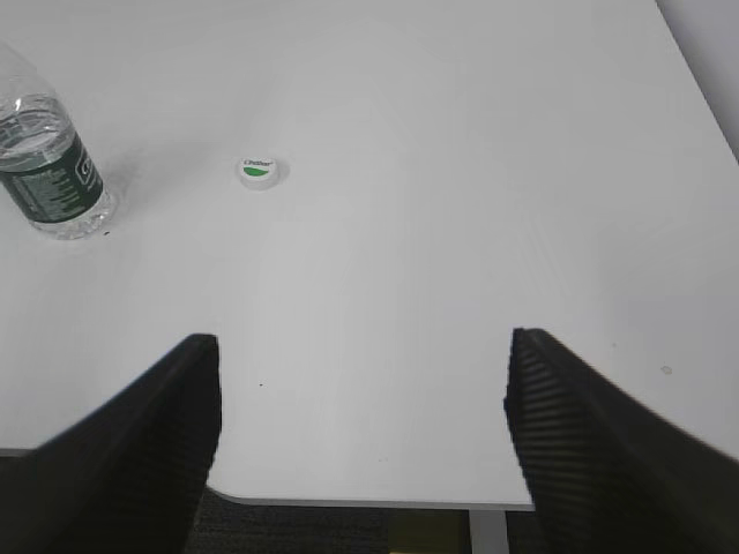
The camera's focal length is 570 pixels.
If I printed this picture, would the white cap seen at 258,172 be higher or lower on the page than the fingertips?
Higher.
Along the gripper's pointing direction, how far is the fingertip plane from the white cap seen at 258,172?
33.8cm.
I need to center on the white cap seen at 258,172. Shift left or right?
Left.
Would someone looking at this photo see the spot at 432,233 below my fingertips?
No.
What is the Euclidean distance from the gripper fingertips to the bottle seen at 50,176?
33.0cm.
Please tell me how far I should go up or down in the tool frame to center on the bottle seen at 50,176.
Down 3.2cm.
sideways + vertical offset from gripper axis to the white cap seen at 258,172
Left 8.0cm; down 5.2cm.
